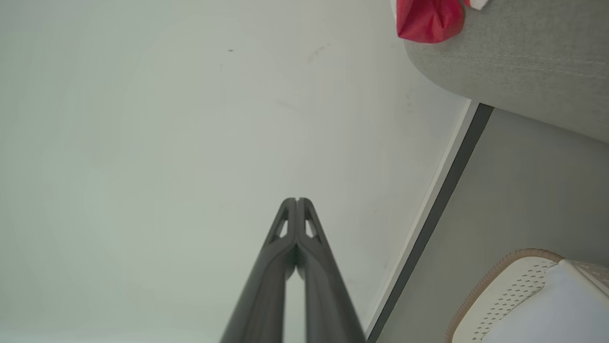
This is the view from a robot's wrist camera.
What's the z-distance of point (73, 71) from the camera?
=> 47.6 centimetres
Point (464, 88): less than 13 centimetres from camera? Reply YES or NO.
=> NO
What is the Euclidean distance between point (421, 101) and point (297, 110)?
=> 27.5 centimetres
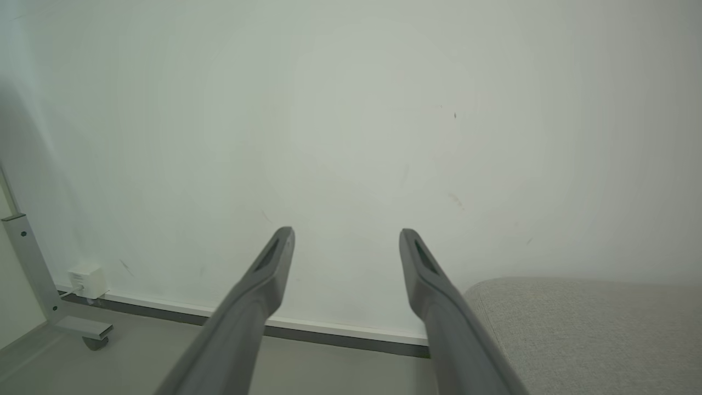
What's the z-distance of point (292, 78) from the camera?
=> 52.6 centimetres
Point (177, 28): less than 90 centimetres from camera? Reply YES or NO.
=> YES
What is the Euclidean distance between point (140, 126) and point (147, 33)?
=> 20.3 centimetres
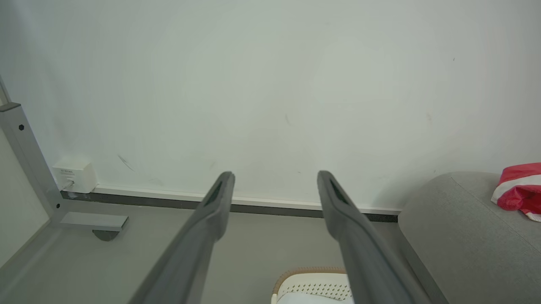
What's the z-distance of point (171, 161) from the camera?
=> 63.3 centimetres
Point (55, 22): less than 20 centimetres from camera? Reply YES or NO.
=> NO
What is the Euclidean distance between point (119, 42) and point (448, 127)?
=> 94.1 centimetres
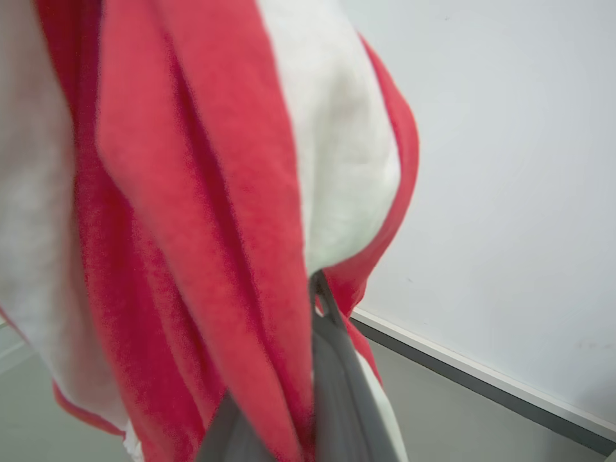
What's the z-distance of point (585, 141) from the camera?
=> 37.4 centimetres
Point (581, 432): less than 30 centimetres from camera? Reply YES or NO.
=> NO
What is the Euclidean distance between point (585, 141) and point (554, 95)?
=> 6.7 centimetres
